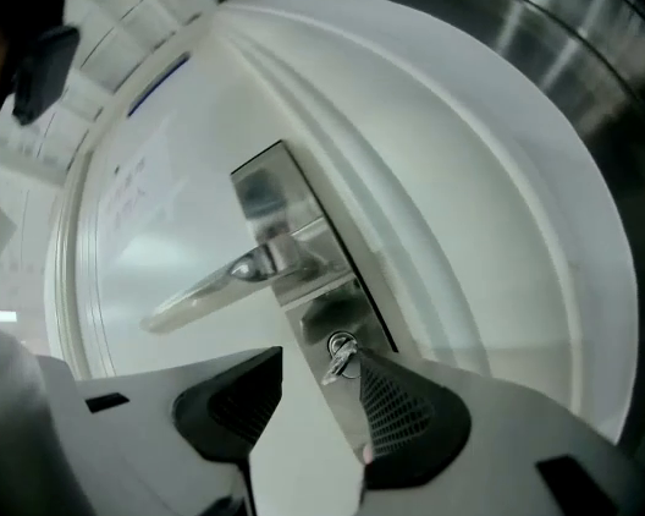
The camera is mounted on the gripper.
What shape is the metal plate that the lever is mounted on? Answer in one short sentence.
The plate is a long rectangle.
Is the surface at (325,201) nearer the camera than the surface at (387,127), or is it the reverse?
The nearer one is the surface at (387,127).
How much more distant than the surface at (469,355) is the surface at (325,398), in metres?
The surface at (325,398) is 0.039 metres farther back.
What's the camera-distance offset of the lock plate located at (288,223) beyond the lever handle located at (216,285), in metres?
Depth difference is 0.063 metres.
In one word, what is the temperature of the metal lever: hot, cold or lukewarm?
I can't tell the lever's temperature from a photo.
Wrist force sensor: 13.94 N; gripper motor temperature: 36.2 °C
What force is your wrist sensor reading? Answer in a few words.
13.94 N
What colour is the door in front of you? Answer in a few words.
It's white.
